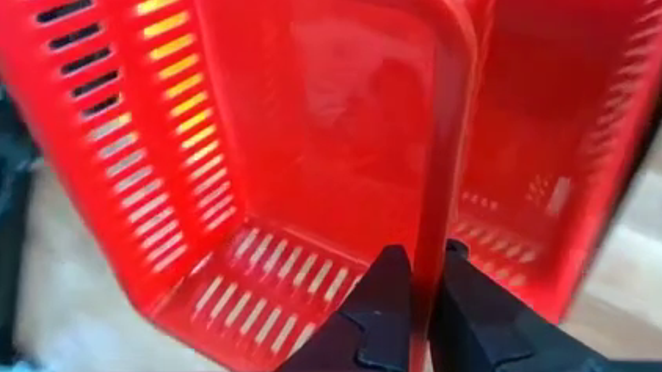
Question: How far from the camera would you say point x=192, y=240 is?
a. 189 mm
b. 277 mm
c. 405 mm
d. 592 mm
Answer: a

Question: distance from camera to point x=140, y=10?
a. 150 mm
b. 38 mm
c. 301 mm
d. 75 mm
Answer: a

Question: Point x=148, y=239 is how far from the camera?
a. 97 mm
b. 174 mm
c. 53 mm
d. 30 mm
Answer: b

